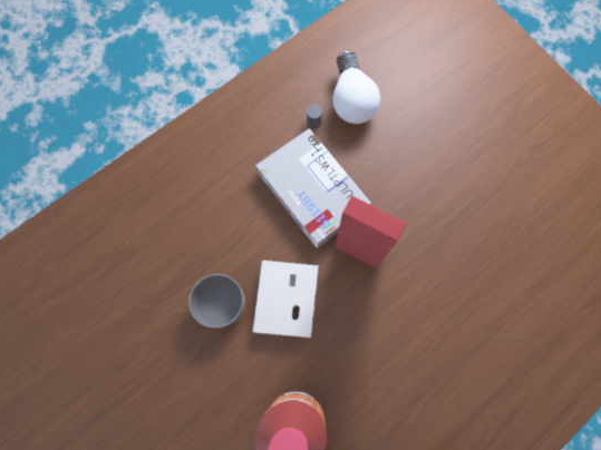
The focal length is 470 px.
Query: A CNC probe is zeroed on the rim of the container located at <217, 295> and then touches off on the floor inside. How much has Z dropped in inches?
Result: 1 inch.
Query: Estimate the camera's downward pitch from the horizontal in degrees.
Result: 75 deg.
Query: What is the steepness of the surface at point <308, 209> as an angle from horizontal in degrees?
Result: 0 deg.
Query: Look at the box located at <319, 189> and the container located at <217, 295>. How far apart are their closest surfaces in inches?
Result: 4 inches.
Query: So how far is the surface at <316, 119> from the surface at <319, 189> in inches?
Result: 4 inches.
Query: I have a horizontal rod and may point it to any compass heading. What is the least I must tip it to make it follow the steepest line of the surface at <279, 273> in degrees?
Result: 0 deg.
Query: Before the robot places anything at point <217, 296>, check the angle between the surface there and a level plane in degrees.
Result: 0 deg.
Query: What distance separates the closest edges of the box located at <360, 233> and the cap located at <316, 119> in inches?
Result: 5 inches.
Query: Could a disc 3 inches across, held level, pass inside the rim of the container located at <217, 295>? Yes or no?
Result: No.
